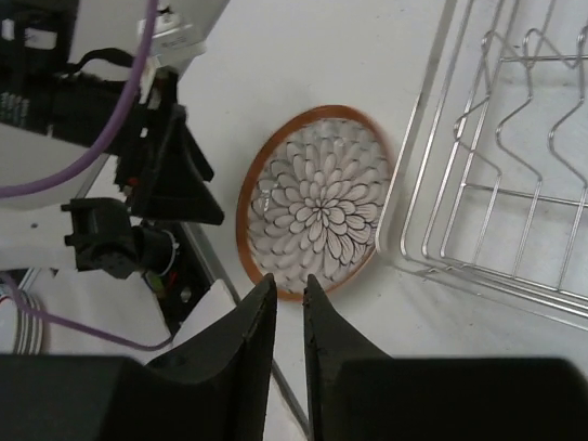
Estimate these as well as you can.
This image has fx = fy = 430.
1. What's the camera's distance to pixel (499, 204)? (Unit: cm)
34.6cm
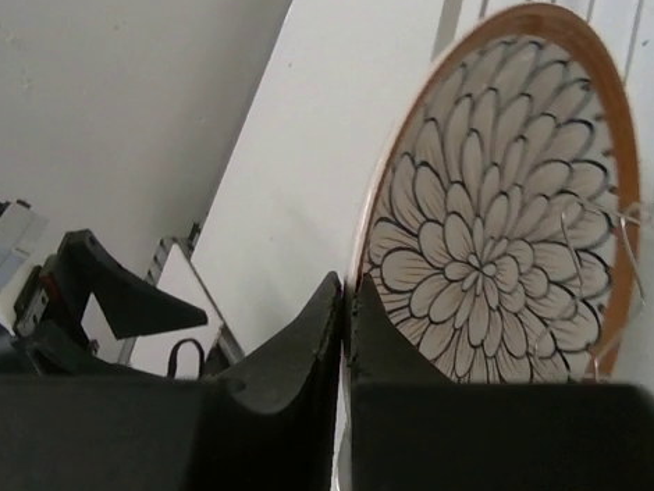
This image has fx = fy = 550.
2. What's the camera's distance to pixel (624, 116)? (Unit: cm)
22.3cm
